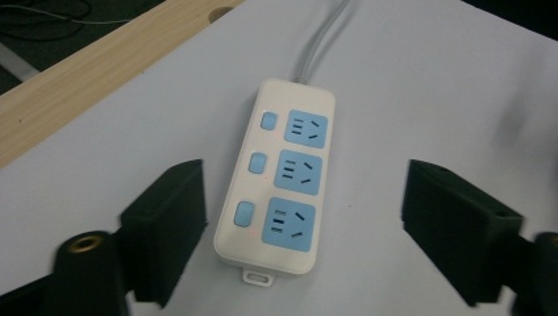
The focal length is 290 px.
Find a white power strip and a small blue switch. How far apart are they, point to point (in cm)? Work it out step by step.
White power strip: pixel (267, 228), depth ≈ 19.9 cm
Small blue switch: pixel (245, 208), depth ≈ 20.5 cm
Offset in the image plane ≈ 2.1 cm
Depth offset = 20.5 - 19.9 = 0.6 cm
Total distance = √(offset in the image plane² + depth offset²) = √(2.1² + 0.6²) = 2.2 cm
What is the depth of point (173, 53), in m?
0.311
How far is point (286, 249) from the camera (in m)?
0.194
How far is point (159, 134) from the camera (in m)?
0.260
